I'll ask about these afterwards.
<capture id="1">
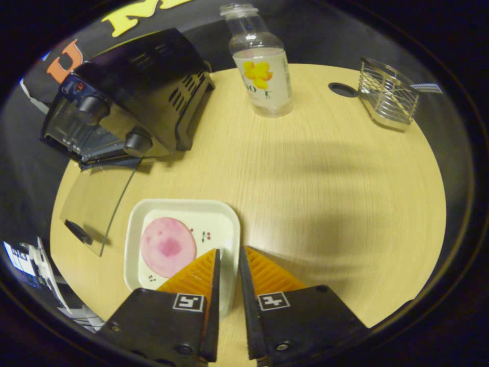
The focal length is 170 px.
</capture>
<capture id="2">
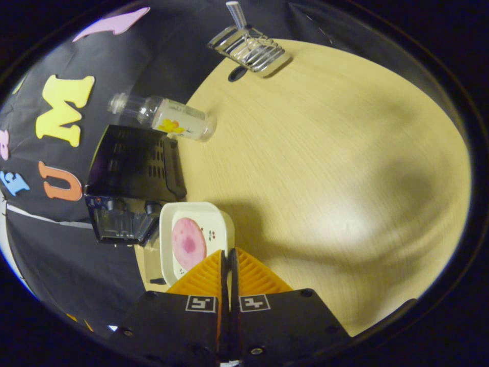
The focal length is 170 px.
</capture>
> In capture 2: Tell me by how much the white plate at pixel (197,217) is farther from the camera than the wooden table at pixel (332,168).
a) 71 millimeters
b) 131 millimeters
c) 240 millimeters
a) 71 millimeters
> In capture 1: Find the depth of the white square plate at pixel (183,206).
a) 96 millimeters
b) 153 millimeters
b) 153 millimeters
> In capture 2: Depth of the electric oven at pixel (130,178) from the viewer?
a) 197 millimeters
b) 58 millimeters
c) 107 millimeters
a) 197 millimeters
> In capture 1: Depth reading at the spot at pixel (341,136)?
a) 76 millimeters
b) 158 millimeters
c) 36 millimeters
b) 158 millimeters
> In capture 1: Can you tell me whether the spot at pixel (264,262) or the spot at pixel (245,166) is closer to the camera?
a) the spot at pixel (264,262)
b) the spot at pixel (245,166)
a) the spot at pixel (264,262)
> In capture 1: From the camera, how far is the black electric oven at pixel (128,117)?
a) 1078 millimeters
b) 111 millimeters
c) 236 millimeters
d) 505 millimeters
b) 111 millimeters
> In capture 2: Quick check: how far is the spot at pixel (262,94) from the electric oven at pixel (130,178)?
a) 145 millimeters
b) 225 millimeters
b) 225 millimeters
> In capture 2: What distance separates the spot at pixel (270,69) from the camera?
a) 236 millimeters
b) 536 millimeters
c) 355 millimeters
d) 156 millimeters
d) 156 millimeters
